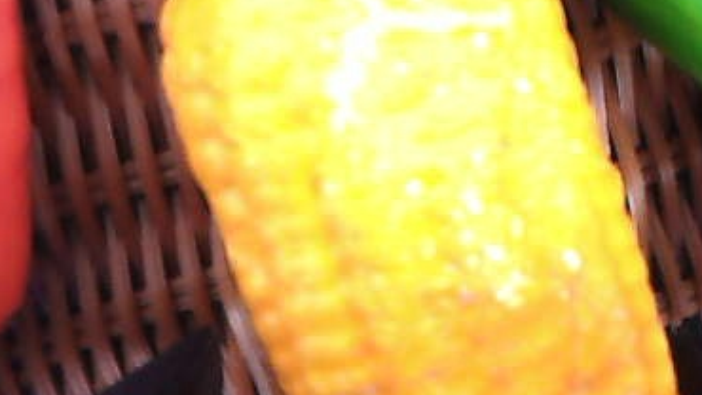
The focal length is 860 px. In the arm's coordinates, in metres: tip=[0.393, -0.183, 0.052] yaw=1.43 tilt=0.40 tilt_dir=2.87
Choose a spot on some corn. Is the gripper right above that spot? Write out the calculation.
Corn: at (418, 232)
Going straight down, the gripper lands at: (457, 346)
Error right in the image: about -0.006 m
Error up in the image: about 0.019 m
Image right, in the arm's axes = (cos(yaw), sin(yaw)) = (cos(1.43), sin(1.43)) = (0.140, 0.990)
Image up, in the arm's axes = (-sin(yaw), cos(yaw)) = (-0.990, 0.140)
Move = error right * image right + error up * image up = -0.006 * (0.140, 0.990) + 0.019 * (-0.990, 0.140) = (-0.020, -0.003) m
Target = tip + move = (0.393, -0.183) + (-0.020, -0.003) = (0.373, -0.186) m
Length of the move = sqrt((-0.020)^2 + (-0.003)^2) = 0.02022 m
Lined up (within 0.02 m)? 0.02022 >= 0.02, so no
